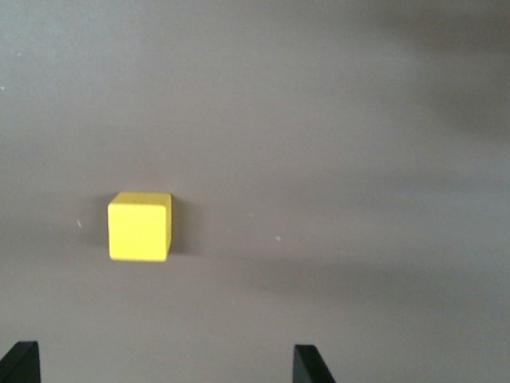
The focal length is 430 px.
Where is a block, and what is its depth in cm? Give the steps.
Pixel: (138, 226)
Edge pixels: (140, 192), (140, 260)
Size in the image = 260 - 192 = 68 px
Physical size ≈ 6.2 cm
Distance from the camera = focal length × physical size / size in the image = 430 × 6.2 / 68 = 39.2 cm
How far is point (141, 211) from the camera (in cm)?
36.8
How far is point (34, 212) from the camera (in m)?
0.43
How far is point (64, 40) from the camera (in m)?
0.38
